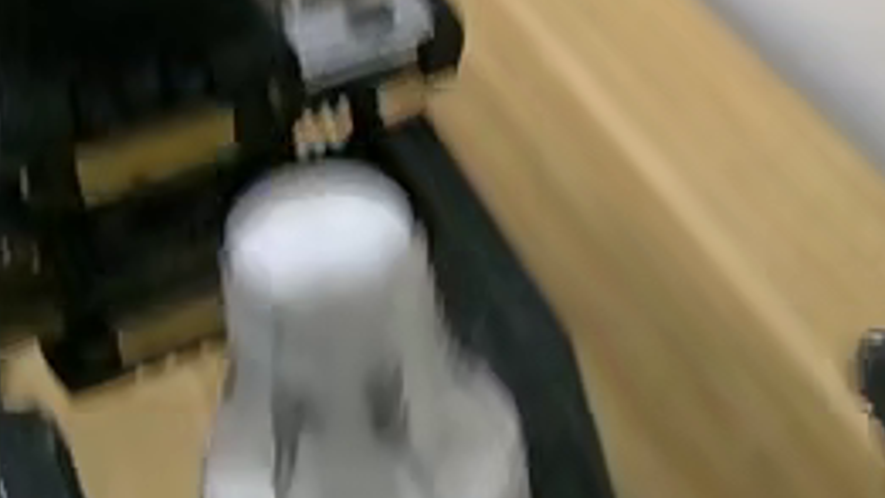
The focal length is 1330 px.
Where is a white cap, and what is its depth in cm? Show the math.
Location: (367, 469)
Opposite edges: (208, 466), (518, 426)
Apparent size = √((518 - 208)² + (466 - 426)²) = 313 px
Physical size ≈ 2.2 cm
Depth = focal length × physical size / apparent size = 1330 × 2.2 / 313 = 9.3 cm
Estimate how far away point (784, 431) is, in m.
0.304
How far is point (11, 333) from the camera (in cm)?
15.7
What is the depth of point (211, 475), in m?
0.097
